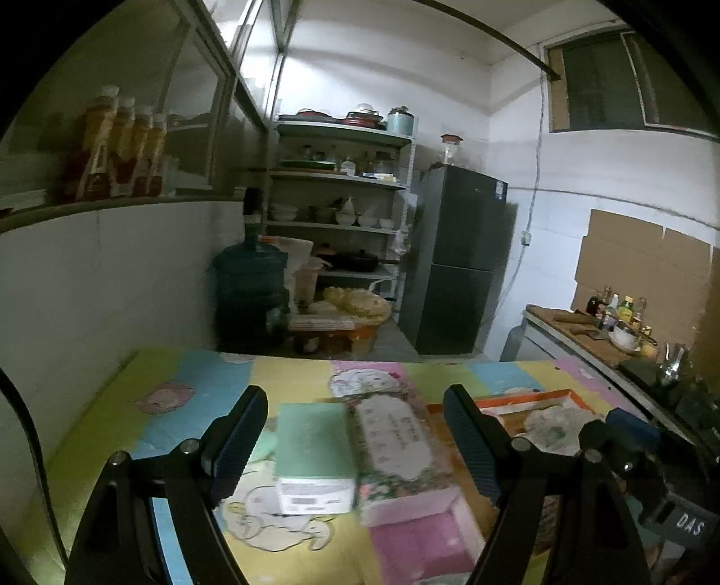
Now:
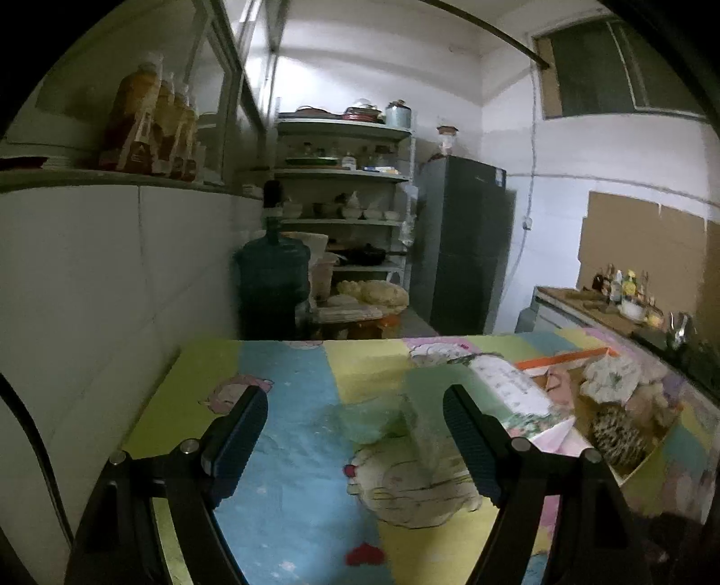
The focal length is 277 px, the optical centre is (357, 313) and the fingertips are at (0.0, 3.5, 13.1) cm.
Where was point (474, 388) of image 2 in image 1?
[344, 433]
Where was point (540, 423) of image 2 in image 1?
[399, 487]
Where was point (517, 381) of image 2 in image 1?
[402, 432]
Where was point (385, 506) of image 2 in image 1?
[236, 519]
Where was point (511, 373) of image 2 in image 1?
[401, 421]
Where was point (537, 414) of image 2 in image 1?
[402, 475]
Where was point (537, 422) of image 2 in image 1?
[396, 485]
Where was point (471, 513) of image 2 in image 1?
[310, 551]
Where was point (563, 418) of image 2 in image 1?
[438, 486]
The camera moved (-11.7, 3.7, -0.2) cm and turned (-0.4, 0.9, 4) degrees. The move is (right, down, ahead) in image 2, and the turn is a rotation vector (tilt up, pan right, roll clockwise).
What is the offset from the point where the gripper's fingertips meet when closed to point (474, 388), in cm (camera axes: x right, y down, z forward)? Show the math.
Same point in image 1: (344, 433)
Lens distortion: too large to triangulate
Estimated depth ≈ 22.3 cm
Right of the camera ≈ 10.3 cm
Down from the camera ≈ 6.5 cm
From the fingertips = (right, down, depth) − fingertips = (10.3, 6.5, 22.3) − (0.0, 3.5, 13.1) = (10.3, 3.0, 9.2) cm
Would closing now pinch that exact spot? no
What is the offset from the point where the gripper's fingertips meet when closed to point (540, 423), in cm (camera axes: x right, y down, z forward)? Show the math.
Same point in image 1: (399, 487)
Lens distortion: too large to triangulate
Estimated depth ≈ 18.3 cm
Right of the camera ≈ 15.5 cm
Down from the camera ≈ 9.3 cm
From the fingertips = (right, down, depth) − fingertips = (15.5, 9.3, 18.3) − (0.0, 3.5, 13.1) = (15.5, 5.8, 5.2) cm
Would closing now pinch that exact spot? no
